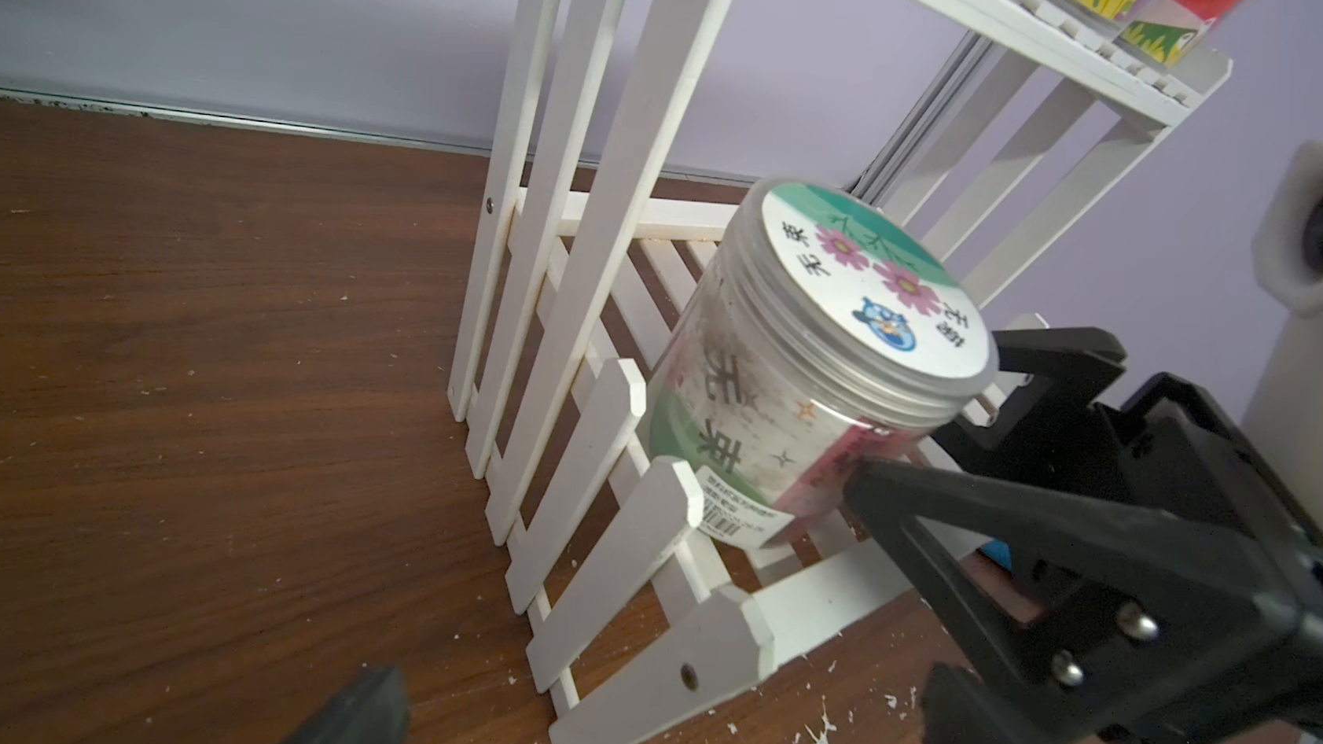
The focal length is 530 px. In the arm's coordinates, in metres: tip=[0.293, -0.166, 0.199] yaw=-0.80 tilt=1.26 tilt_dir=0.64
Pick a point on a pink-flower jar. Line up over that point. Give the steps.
Pink-flower jar: at (832, 348)
Spot straight below the gripper: below the image
Offset right in the image ≈ 0.038 m
Offset up in the image ≈ 0.066 m
Image right, in the arm's axes = (cos(yaw), sin(yaw)) = (cos(-0.80), sin(-0.80)) = (0.697, -0.717)
Image up, in the arm's axes = (-sin(yaw), cos(yaw)) = (0.717, 0.697)
Move = offset right × image right + offset up × image up = 0.038 × (0.697, -0.717) + 0.066 × (0.717, 0.697) = (0.074, 0.019) m
Goal = tip + move = (0.293, -0.166) + (0.074, 0.019) = (0.367, -0.147) m
Distance to move = √(0.074² + 0.019²) = 0.076 m
Lined up to begin with (within 0.02 m)? 0.076 ≥ 0.02, so no
